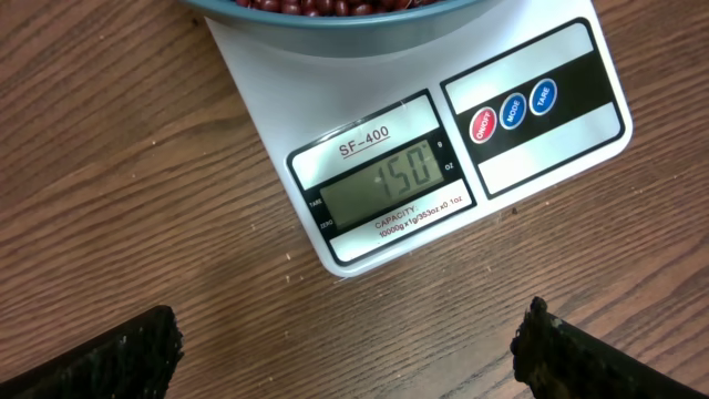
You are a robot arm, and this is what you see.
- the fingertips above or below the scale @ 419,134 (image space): Below
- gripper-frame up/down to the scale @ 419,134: Up: 29 millimeters
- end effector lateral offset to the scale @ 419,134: Right: 28 millimeters
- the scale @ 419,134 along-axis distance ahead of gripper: 82 millimeters
